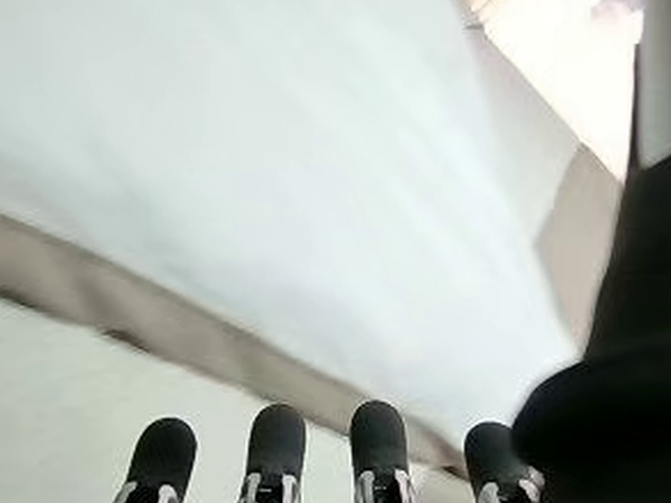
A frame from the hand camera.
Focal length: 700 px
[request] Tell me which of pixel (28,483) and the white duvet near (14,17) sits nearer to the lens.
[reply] Going with pixel (28,483).
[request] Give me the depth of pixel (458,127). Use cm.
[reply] Maybe 69.0 centimeters.
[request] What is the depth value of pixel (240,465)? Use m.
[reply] That's 0.348 meters.
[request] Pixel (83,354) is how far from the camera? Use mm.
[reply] Close to 332 millimeters.
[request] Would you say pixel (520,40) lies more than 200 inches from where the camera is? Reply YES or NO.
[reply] NO.
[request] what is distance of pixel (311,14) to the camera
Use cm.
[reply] Somewhere near 62.5 centimeters.
